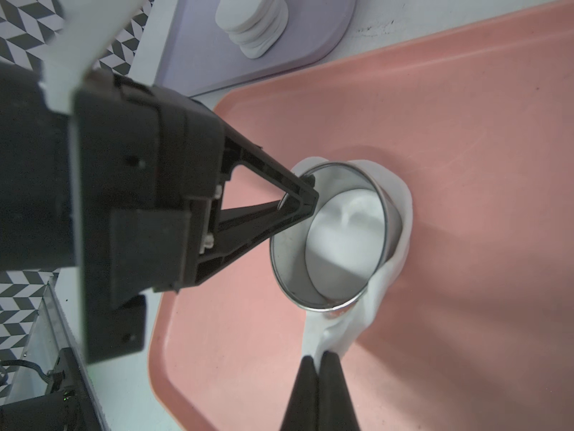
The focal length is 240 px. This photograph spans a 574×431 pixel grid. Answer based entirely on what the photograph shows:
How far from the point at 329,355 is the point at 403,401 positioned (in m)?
0.057

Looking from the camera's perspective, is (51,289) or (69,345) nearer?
(69,345)

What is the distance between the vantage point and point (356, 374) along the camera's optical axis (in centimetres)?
12.4

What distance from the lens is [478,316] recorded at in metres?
0.101

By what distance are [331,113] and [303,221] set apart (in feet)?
0.253

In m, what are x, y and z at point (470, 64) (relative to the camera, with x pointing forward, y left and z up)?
(0.126, -0.098, 0.075)

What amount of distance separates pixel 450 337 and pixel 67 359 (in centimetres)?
45.8

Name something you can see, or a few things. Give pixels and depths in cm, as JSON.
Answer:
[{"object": "wrappers", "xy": [253, 22], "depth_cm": 21.1}]

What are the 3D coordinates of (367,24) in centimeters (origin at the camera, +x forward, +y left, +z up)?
(17.2, -5.8, 12.6)

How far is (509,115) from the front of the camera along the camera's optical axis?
11.1cm

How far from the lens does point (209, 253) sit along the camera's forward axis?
0.105 meters

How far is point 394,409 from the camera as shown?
0.365ft

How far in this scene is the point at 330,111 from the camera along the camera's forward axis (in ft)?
0.565

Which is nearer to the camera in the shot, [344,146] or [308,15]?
[344,146]

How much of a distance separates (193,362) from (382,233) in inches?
7.08

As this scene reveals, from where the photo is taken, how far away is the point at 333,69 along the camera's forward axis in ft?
0.566

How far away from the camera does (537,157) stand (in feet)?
0.333

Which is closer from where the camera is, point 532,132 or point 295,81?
point 532,132
